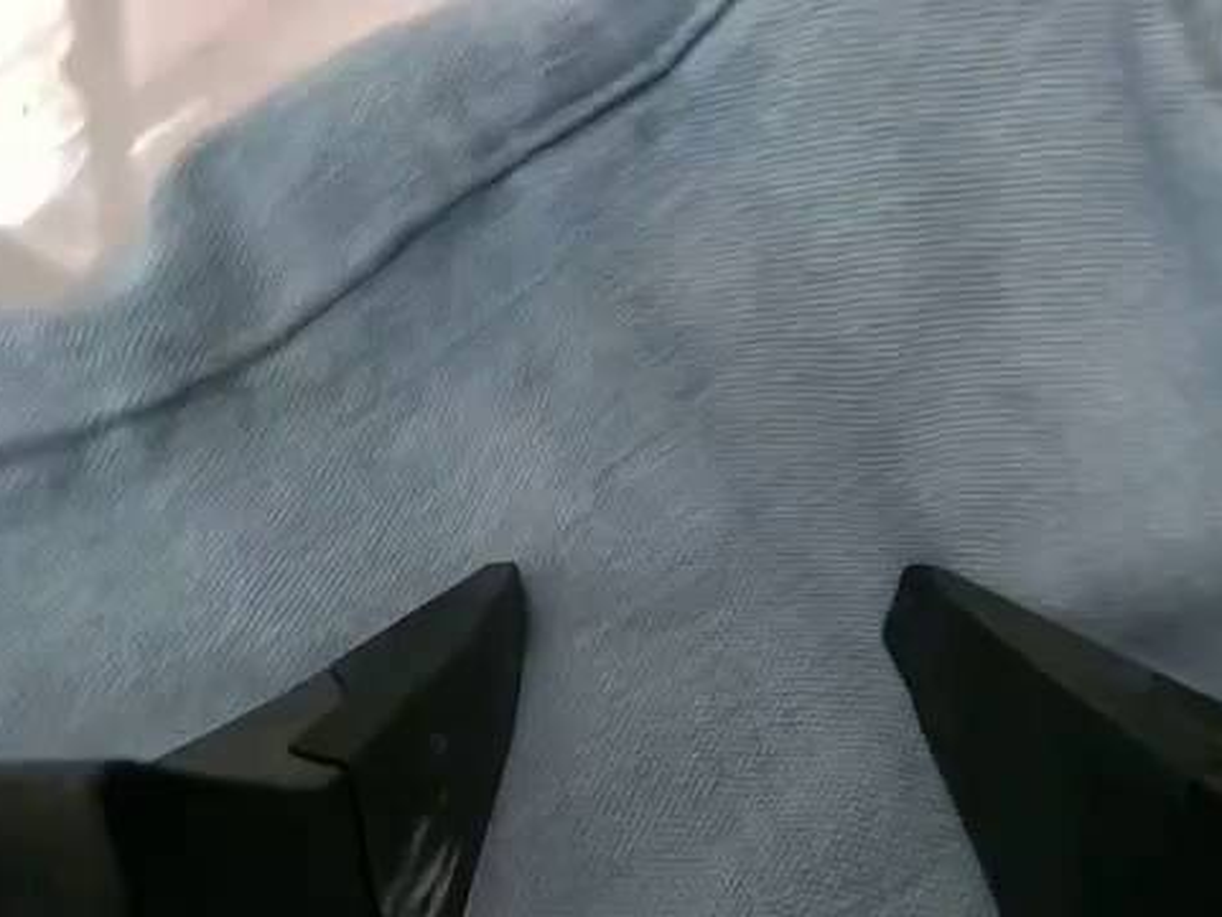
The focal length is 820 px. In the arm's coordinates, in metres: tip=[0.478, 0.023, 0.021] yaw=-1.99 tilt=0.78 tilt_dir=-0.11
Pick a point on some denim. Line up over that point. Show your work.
Denim: pixel (841, 332)
Spot straight below the gripper: (723, 608)
Offset right in the picture ≈ 0.019 m
Offset up in the picture ≈ 0.035 m
Picture right, in the arm's axes = (cos(yaw), sin(yaw)) = (cos(-1.99), sin(-1.99)) = (-0.407, -0.913)
Picture up, in the arm's axes = (-sin(yaw), cos(yaw)) = (0.913, -0.407)
Move = offset right · picture right + offset up · picture up = 0.019 · (-0.407, -0.913) + 0.035 · (0.913, -0.407) = (0.024, -0.032) m
Goal = tip + move = (0.478, 0.023) + (0.024, -0.032) = (0.502, -0.009) m
Length of the move = √(0.024² + (-0.032)²) = 0.040 m
Lined up to begin with (within 0.02 m)? 0.040 ≥ 0.02, so no
